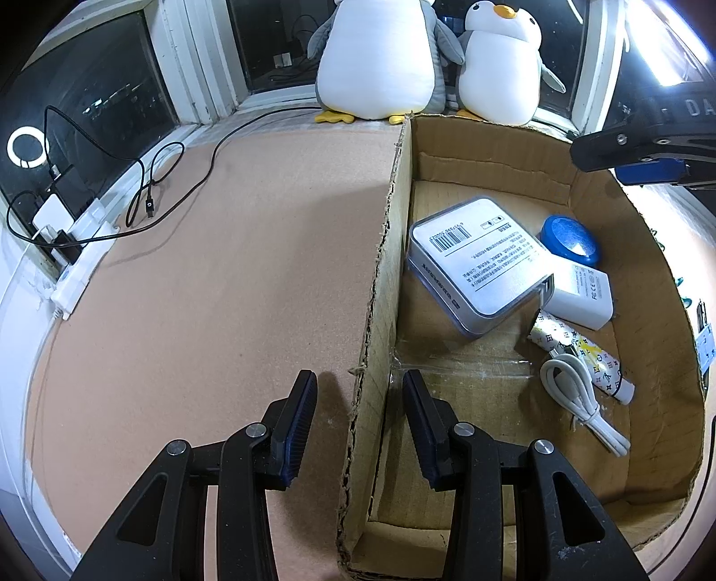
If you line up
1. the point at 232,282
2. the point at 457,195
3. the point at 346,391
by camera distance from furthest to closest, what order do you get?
1. the point at 457,195
2. the point at 232,282
3. the point at 346,391

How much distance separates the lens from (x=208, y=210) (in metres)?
0.23

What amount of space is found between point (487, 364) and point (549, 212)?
15.7 cm

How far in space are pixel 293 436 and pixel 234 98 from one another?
0.59m

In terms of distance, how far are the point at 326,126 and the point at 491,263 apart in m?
0.30

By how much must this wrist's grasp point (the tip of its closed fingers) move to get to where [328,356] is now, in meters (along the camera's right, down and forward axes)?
(-0.016, -0.007, 0.014)

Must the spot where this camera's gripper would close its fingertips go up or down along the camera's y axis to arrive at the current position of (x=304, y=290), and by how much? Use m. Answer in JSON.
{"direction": "up", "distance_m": 0.044}

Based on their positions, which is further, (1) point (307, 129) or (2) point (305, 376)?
(1) point (307, 129)

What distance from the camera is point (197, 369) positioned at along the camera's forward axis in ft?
0.48

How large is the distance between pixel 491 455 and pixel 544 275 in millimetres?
107

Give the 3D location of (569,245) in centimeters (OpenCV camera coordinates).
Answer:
(14.1, -4.0, 14.2)

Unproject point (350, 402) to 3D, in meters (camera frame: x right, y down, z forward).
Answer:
(-0.004, 0.049, 0.131)

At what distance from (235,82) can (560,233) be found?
1.918ft

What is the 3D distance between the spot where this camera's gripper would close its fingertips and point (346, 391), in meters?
0.01

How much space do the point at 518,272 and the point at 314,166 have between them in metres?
0.21

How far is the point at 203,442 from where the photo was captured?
12.2 cm

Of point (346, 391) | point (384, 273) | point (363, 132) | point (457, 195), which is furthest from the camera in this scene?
point (363, 132)

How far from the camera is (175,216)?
0.766ft

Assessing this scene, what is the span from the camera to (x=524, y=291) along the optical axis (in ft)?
0.40

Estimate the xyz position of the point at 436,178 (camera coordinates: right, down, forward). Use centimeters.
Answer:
(6.5, -10.7, 21.0)

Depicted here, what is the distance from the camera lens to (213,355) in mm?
150

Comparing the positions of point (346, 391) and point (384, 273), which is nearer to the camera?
point (384, 273)

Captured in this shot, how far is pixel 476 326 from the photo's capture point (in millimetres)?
125

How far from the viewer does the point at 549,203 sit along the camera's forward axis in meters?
0.19

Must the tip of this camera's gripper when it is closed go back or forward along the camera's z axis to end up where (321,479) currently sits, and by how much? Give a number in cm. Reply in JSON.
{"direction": "back", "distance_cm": 1.9}

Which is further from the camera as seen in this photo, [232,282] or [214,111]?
[214,111]

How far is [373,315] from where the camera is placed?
85 mm
